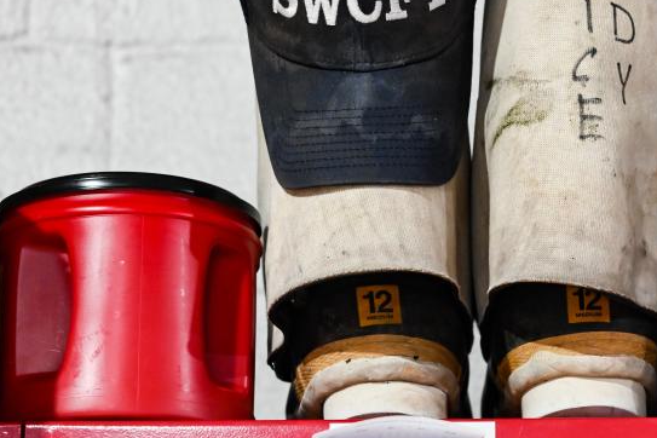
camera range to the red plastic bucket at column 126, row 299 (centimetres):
156
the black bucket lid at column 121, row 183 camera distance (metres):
1.58
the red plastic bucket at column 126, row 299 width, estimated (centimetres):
16
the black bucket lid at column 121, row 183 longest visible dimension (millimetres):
157
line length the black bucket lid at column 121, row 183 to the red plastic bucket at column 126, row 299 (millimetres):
73
